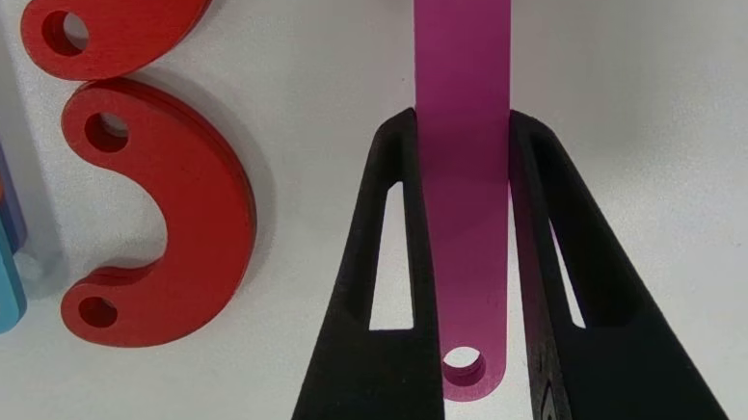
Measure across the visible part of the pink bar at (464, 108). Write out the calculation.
True size ≈ 1.8 cm
Endpoints: (414, 108), (509, 108)
Size in the image = 509 − 414 = 95 px
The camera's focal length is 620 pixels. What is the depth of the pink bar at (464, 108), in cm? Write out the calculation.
Distance = focal length × true size ÷ size in the image = 620 × 1.8 ÷ 95 = 11.7 cm
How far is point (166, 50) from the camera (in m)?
0.13
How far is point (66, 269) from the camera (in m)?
0.16
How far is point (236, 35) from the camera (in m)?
0.14
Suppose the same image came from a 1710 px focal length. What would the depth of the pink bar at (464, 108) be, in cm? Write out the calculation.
Distance = focal length × true size ÷ size in the image = 1710 × 1.8 ÷ 95 = 32.4 cm
